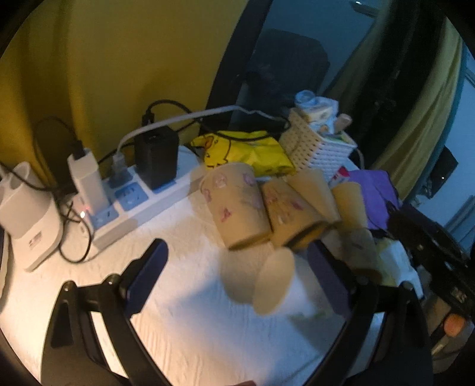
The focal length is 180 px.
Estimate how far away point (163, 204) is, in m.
0.206
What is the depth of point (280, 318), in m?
0.162
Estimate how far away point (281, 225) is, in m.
0.185
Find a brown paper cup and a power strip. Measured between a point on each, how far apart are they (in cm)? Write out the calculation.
Brown paper cup: at (230, 189), depth: about 18.9 cm
Power strip: at (136, 204), depth: about 18.0 cm
Offset in the image plane: about 10.6 cm
Depth offset = 18.9 - 18.0 = 0.9 cm
Straight-line distance = sqrt(offset in the image plane^2 + depth offset^2) = sqrt(10.6^2 + 0.9^2) = 10.6 cm
